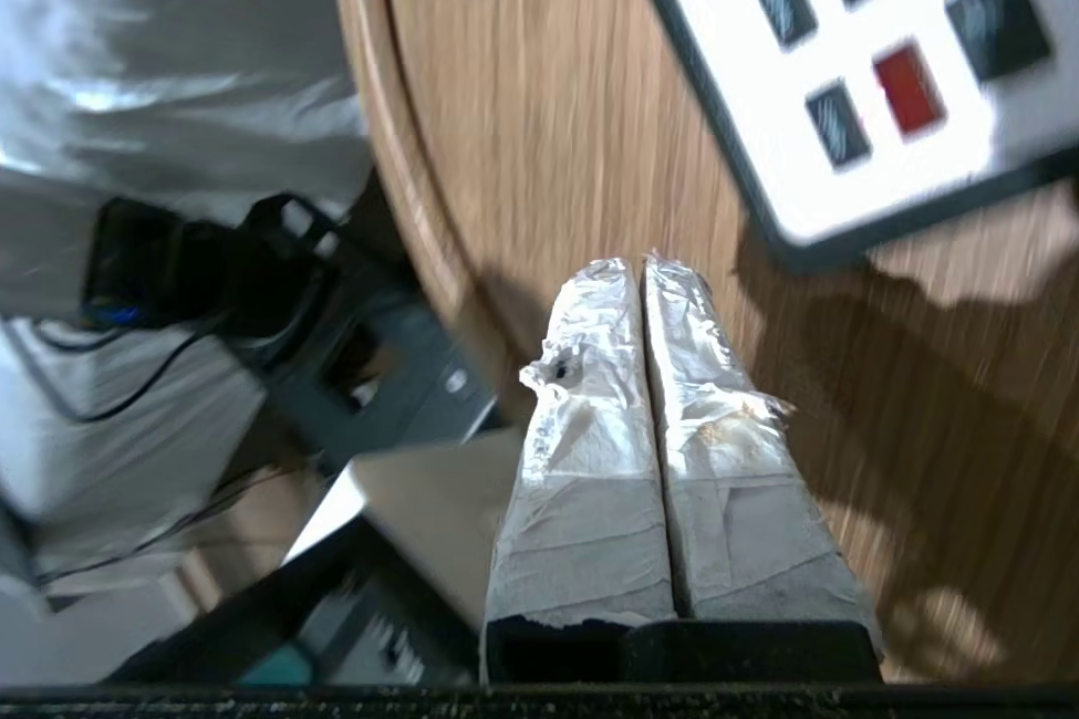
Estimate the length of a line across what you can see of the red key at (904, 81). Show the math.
Real size: about 1.2 cm
Edge pixels: (892, 52), (924, 128)
Size in pixels = sqrt((924 - 892)^2 + (128 - 52)^2) = 82 px
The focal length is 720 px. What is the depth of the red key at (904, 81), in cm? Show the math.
Distance from the camera = focal length * real size / size in pixels = 720 * 1.2 / 82 = 10.5 cm
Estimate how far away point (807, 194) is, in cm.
12.6
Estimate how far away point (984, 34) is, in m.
0.095
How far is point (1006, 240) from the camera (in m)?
0.127
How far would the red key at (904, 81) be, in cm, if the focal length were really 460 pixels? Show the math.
Distance from the camera = focal length * real size / size in pixels = 460 * 1.2 / 82 = 6.7 cm
